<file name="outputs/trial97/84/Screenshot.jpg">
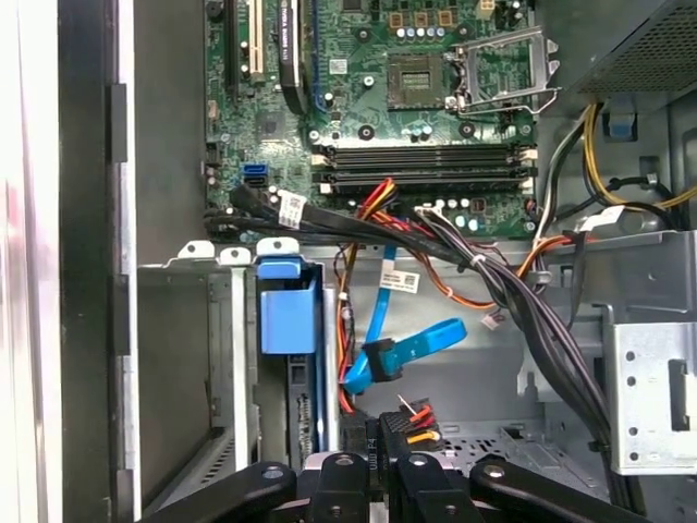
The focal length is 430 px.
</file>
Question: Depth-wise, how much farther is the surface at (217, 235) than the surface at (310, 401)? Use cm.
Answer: 13.3 cm

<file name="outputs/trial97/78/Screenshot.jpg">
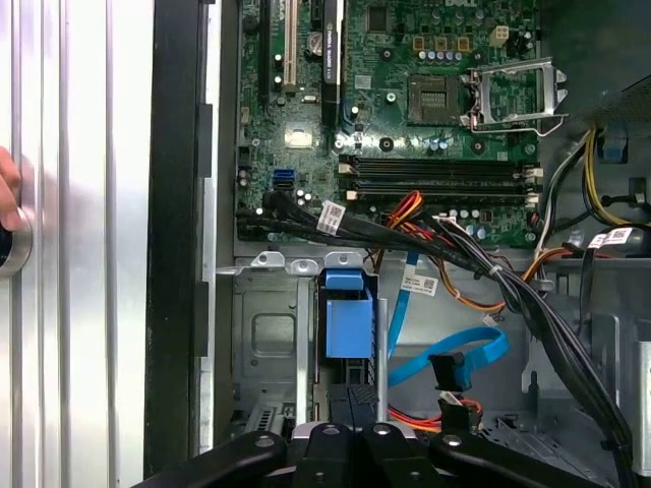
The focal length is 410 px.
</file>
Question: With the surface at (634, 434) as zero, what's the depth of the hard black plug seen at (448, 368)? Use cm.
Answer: -3.1 cm

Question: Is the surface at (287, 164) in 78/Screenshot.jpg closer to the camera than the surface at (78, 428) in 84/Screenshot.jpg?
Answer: no

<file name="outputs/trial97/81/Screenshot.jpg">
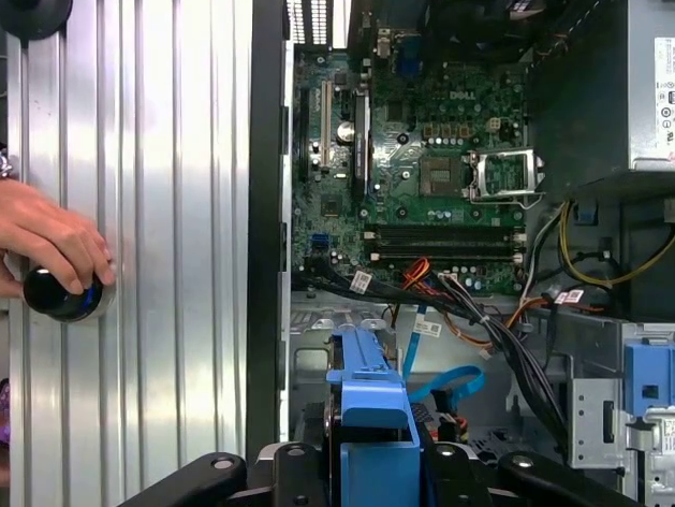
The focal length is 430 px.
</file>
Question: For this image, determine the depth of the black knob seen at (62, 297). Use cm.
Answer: 39.0 cm

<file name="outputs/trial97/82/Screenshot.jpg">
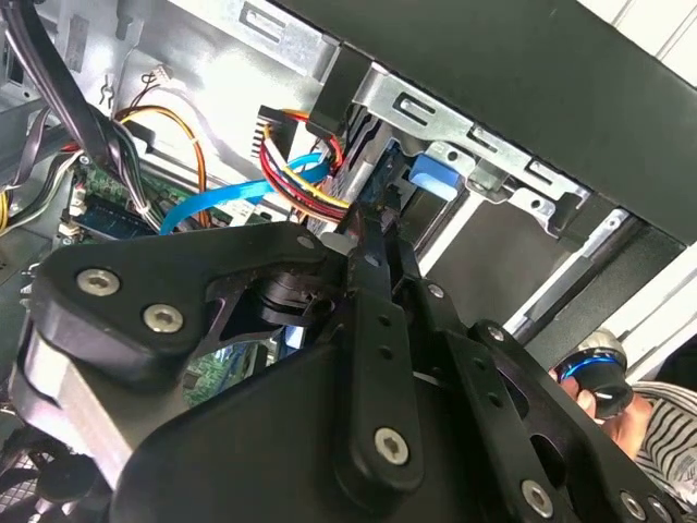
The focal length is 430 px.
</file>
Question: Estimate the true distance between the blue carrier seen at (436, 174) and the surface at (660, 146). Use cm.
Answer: 6.5 cm

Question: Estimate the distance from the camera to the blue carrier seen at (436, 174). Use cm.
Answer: 14.3 cm

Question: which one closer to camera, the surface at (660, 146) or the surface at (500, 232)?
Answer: the surface at (660, 146)

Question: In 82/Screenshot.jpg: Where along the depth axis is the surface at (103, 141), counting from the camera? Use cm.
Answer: 18.8 cm

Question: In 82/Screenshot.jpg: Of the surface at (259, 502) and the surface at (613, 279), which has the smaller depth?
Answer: the surface at (259, 502)

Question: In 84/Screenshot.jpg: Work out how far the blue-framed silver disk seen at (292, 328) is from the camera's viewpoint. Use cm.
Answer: 18.0 cm

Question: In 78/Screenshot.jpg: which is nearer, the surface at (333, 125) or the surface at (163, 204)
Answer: the surface at (163, 204)

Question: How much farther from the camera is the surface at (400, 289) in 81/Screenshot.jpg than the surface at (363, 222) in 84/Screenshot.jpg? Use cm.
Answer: 10.9 cm

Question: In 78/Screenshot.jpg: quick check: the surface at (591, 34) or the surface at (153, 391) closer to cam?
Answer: the surface at (153, 391)

